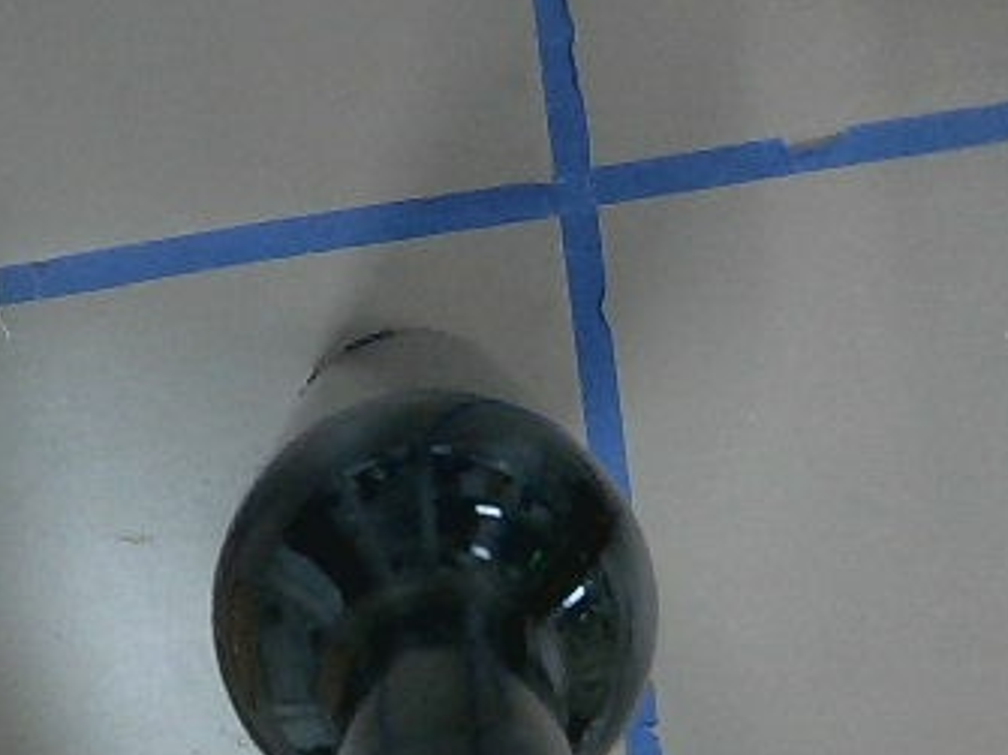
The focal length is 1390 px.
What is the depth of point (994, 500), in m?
0.373
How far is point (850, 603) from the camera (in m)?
0.378
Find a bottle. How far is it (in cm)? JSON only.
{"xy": [431, 579], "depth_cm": 19.4}
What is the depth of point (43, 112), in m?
0.358
